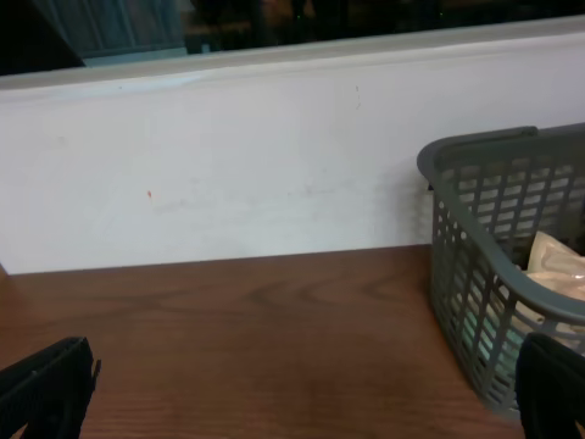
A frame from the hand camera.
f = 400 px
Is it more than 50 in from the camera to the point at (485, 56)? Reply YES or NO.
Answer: NO
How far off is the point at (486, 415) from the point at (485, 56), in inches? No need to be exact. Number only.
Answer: 19
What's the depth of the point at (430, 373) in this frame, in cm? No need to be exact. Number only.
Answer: 57
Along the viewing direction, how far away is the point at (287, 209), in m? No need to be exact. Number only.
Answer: 0.71
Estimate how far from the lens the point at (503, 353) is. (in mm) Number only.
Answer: 422
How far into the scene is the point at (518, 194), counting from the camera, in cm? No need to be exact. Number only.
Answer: 58
